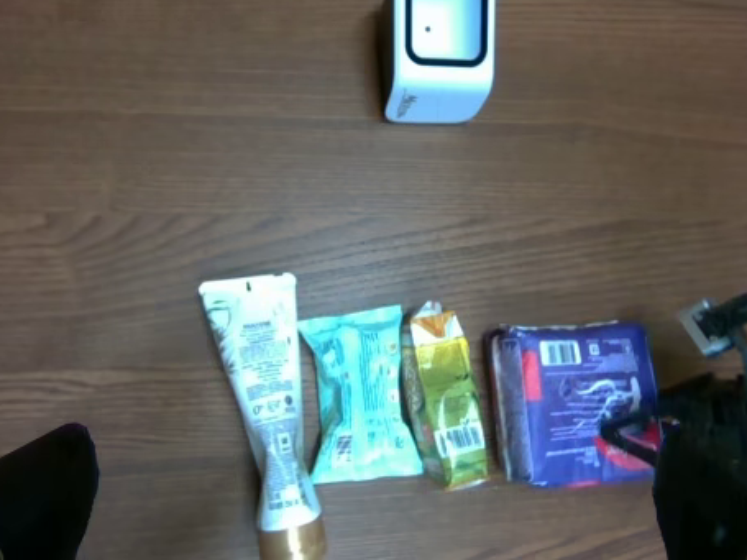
Prompt: If a scanner moves across this frame left to right, which of the tube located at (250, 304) or the green packet located at (435, 348) gets scanned earlier?
Response: the tube

Prompt: A sideways reach starts at the green packet located at (435, 348) and ends at the tube. Which image direction is that, right or left?
Response: left

